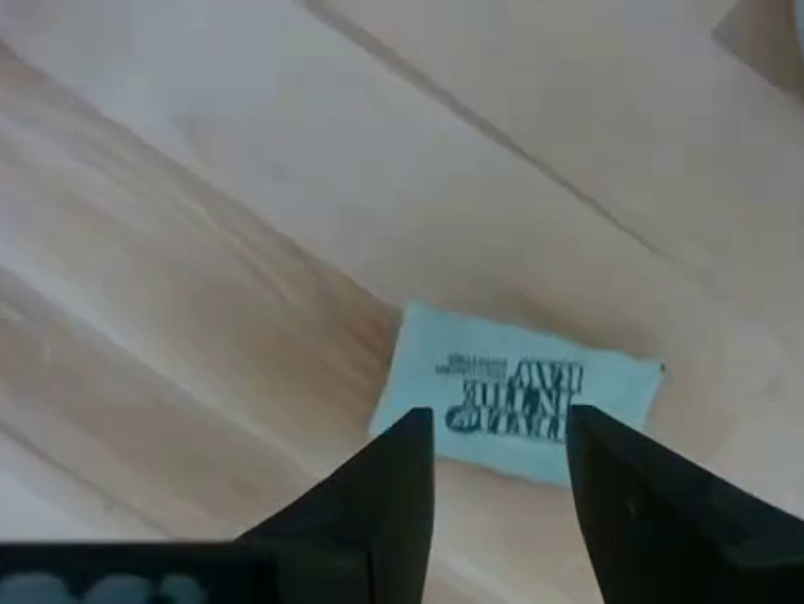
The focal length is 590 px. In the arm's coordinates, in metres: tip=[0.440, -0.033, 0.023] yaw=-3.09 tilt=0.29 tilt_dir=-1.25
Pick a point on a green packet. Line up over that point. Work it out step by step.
Green packet: pixel (499, 377)
Where the gripper would land: (507, 408)
Gap right in the image ≈ -0.003 m
Gap up in the image ≈ 0.007 m
Image right, in the arm's axes = (cos(yaw), sin(yaw)) = (cos(-3.09), sin(-3.09)) = (-0.999, -0.052)
Image up, in the arm's axes = (-sin(yaw), cos(yaw)) = (0.052, -0.999)
Move = gap right * image right + gap up * image up = -0.003 * (-0.999, -0.052) + 0.007 * (0.052, -0.999) = (0.003, -0.007) m
Target = tip + move = (0.440, -0.033) + (0.003, -0.007) = (0.443, -0.040) m
Distance to move = sqrt(0.003^2 + (-0.007)^2) = 0.008 m
Lined up already (within 0.02 m)? 0.008 < 0.02, so yes
